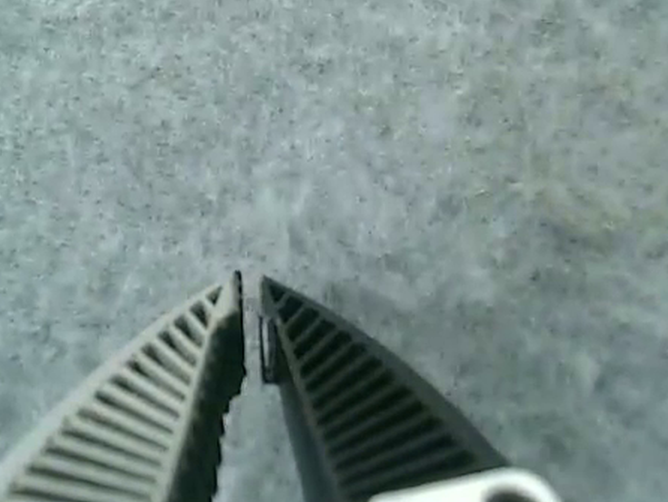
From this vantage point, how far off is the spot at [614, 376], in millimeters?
roughly 158 mm
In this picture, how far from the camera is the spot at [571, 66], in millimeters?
roughly 178 mm
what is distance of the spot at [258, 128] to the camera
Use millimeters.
roughly 173 mm
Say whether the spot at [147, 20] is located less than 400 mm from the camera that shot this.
yes
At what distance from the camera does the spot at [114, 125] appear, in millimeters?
roughly 173 mm
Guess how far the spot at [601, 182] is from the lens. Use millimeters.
roughly 170 mm
